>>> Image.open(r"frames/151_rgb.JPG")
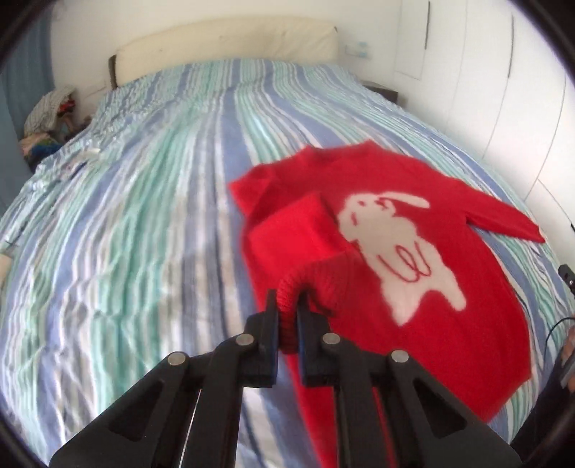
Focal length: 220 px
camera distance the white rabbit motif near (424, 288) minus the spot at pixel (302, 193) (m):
-0.099
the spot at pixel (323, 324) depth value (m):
0.085
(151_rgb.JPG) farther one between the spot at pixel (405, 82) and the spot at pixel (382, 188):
spot at pixel (405, 82)
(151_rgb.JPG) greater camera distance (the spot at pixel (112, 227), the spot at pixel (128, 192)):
spot at pixel (128, 192)
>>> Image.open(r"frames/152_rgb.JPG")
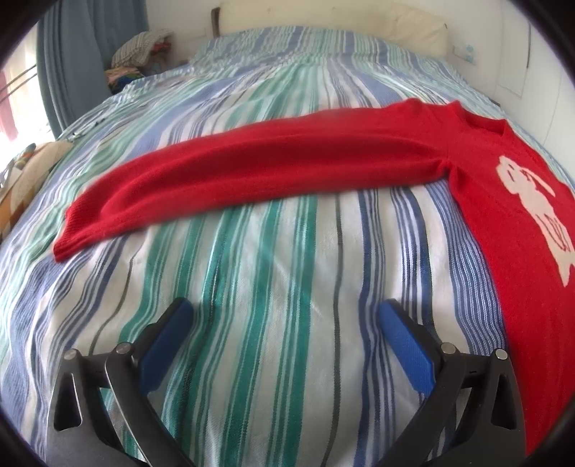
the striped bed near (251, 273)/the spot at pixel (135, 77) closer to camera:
striped bed near (251, 273)
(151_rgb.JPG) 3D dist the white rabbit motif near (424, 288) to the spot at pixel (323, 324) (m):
0.186
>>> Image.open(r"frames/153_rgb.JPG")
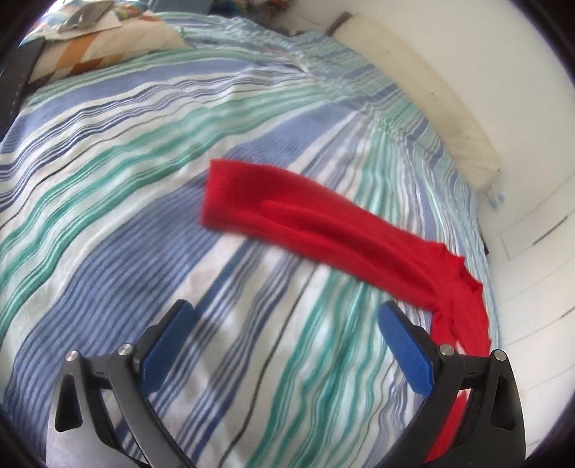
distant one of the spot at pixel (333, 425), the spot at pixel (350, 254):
spot at pixel (350, 254)
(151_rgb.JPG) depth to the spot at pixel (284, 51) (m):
1.097
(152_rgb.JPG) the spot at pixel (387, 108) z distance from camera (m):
0.208
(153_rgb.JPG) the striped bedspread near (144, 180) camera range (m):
0.126
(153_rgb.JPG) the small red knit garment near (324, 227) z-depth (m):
0.185
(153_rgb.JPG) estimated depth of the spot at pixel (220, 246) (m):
0.138
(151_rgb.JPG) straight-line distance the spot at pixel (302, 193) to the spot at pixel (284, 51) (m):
1.427
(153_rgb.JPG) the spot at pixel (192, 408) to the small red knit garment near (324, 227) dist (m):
0.162
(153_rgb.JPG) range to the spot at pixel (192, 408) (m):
0.079
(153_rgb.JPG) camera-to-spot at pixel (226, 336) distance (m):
0.112
